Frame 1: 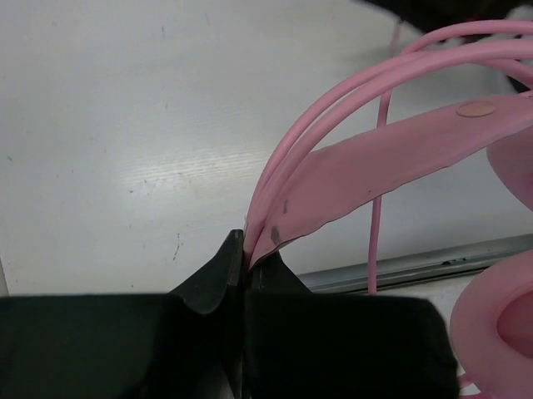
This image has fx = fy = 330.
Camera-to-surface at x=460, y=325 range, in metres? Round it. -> 0.17 m
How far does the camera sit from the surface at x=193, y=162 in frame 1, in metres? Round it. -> 0.46 m
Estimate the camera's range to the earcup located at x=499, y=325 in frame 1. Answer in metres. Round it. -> 0.16 m
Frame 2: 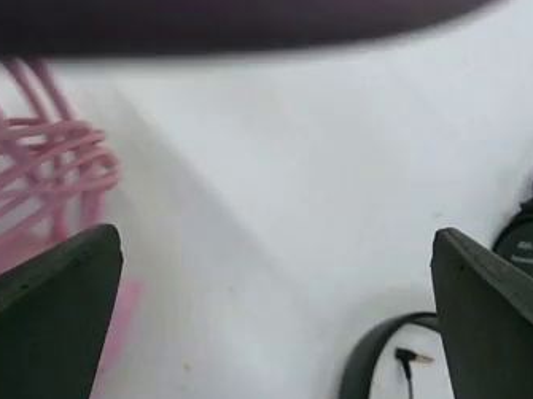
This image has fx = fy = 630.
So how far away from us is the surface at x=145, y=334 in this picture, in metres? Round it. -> 0.36 m
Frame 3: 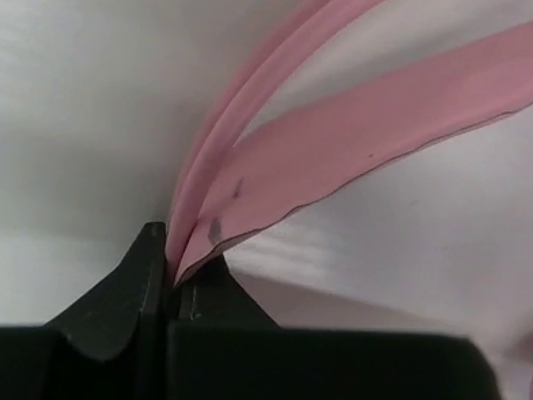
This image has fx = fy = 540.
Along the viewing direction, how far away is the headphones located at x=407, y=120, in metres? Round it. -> 0.10 m
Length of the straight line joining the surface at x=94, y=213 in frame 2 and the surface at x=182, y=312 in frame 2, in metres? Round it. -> 0.08 m
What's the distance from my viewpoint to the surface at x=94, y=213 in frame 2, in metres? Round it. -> 0.36 m
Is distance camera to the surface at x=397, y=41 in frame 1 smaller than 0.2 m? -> nope
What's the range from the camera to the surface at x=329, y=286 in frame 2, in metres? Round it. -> 0.41 m
